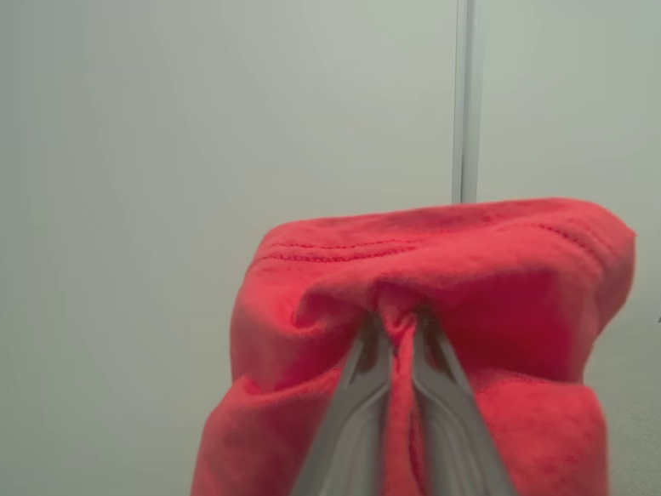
For this image, determine the depth of the surface at x=620, y=360. I need it in centimeters.
Answer: approximately 66.8 centimeters
For this image, determine the depth of the surface at x=34, y=162. I need it in centimeters.
Answer: approximately 58.8 centimeters
For this image, determine the depth of the surface at x=80, y=16. I need it in centimeters.
Answer: approximately 59.1 centimeters
For this image, determine the depth of the surface at x=361, y=429. I need it in centimeters.
Answer: approximately 6.6 centimeters
For this image, determine the depth of the surface at x=460, y=346. I need it in centimeters.
Answer: approximately 9.4 centimeters
For this image, determine the depth of the surface at x=424, y=186. I need it in centimeters.
Answer: approximately 85.8 centimeters
Could you estimate how far the surface at x=152, y=54 is from the camera? I need it in centimeters.
Answer: approximately 62.9 centimeters
